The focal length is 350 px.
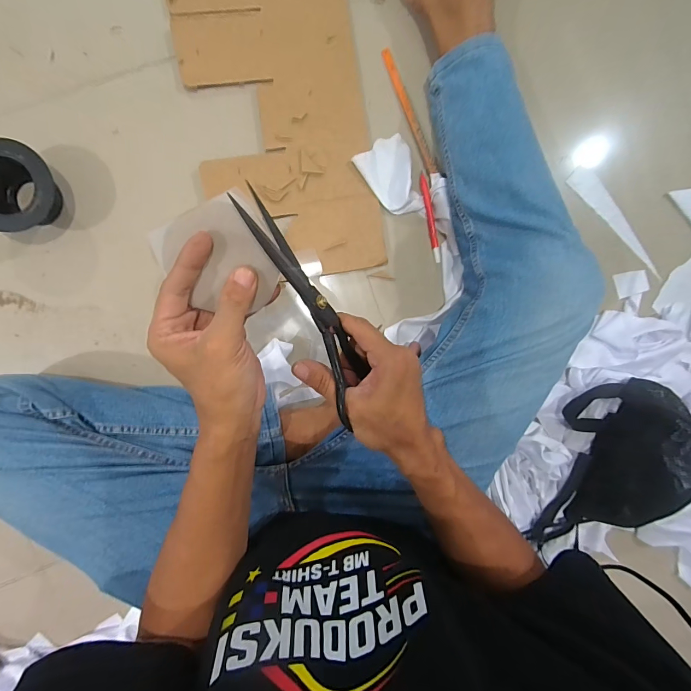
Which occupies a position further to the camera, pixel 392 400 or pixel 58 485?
pixel 58 485

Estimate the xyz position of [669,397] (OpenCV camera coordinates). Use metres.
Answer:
(0.492, 0.079, 0.539)

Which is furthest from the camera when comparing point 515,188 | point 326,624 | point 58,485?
point 515,188

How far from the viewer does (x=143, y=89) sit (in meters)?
0.492

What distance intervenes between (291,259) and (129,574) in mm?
395

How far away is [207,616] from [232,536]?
0.067m

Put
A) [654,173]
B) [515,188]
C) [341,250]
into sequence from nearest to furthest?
[515,188], [341,250], [654,173]

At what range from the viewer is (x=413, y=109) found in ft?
1.732

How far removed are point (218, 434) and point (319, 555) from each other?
0.170m

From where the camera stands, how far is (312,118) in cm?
51.1

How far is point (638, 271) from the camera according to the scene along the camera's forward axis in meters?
0.585

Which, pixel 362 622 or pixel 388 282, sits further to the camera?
pixel 388 282

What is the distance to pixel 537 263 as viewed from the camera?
420mm

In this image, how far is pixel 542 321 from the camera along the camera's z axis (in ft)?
1.338

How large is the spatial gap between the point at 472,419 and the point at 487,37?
1.611ft

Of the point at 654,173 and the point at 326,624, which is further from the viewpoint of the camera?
the point at 654,173

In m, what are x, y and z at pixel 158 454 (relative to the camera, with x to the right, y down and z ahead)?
(-0.225, 0.131, 0.428)

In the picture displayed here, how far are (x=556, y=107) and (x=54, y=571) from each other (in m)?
1.057

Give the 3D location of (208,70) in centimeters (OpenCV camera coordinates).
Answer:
(-19.0, -38.1, 49.2)

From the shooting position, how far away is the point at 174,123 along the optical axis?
497 millimetres

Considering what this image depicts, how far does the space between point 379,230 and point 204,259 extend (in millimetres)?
329

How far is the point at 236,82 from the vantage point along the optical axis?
1.641 feet

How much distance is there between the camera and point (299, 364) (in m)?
0.304
